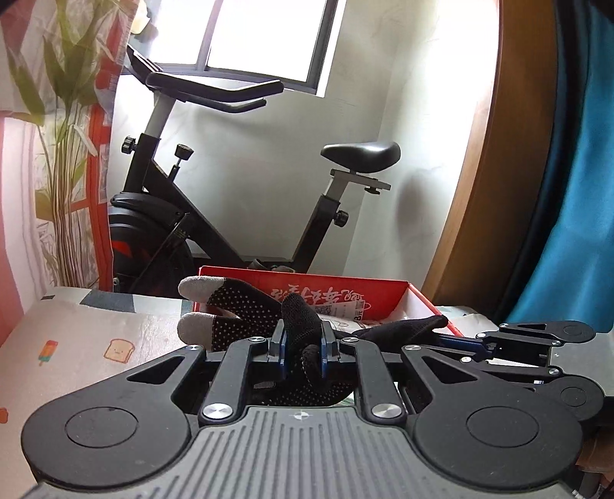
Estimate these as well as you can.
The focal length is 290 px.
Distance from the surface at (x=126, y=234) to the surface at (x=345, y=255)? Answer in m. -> 0.913 m
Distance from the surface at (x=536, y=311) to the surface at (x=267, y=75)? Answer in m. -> 1.244 m
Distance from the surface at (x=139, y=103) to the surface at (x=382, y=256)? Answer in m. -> 1.084 m
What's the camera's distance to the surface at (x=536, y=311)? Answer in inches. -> 18.6 in
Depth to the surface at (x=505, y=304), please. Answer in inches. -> 29.6 in
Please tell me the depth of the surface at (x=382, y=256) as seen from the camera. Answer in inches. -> 39.8 in
